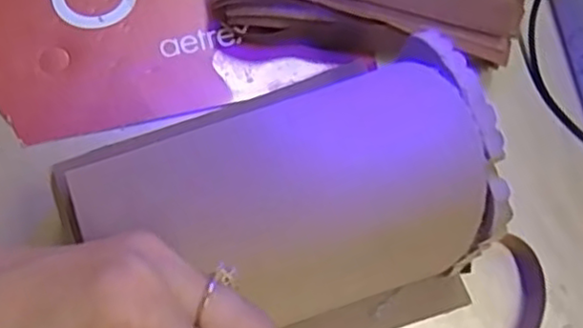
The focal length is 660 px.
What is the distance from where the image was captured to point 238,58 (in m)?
0.44

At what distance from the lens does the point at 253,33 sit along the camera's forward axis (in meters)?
0.43

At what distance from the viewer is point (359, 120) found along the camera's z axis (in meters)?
0.31

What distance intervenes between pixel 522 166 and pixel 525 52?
7.8 centimetres

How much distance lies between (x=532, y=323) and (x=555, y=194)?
0.09 metres

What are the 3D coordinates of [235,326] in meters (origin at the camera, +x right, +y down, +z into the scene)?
(-0.018, 0.051, 0.205)

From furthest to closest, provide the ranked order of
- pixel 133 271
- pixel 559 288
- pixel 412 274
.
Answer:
pixel 559 288 > pixel 412 274 > pixel 133 271

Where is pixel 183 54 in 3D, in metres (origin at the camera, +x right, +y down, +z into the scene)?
(-0.071, -0.072, 0.429)

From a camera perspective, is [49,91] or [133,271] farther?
[49,91]

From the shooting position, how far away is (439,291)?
0.41 metres

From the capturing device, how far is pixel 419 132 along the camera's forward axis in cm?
30.8

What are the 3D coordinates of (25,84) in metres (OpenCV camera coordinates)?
(-0.169, -0.051, 0.402)

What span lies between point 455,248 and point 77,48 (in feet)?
0.85

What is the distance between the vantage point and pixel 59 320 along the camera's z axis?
7.07 inches

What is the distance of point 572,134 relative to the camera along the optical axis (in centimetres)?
46.3

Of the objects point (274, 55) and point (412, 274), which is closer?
point (412, 274)

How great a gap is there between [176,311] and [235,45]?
27.4cm

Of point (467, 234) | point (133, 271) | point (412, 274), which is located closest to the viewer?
point (133, 271)

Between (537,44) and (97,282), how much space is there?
38.0 cm

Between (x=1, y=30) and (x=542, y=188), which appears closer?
(x=1, y=30)

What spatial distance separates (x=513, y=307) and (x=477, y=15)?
0.587 feet

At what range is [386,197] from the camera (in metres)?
0.31

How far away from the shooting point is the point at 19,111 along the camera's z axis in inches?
15.64
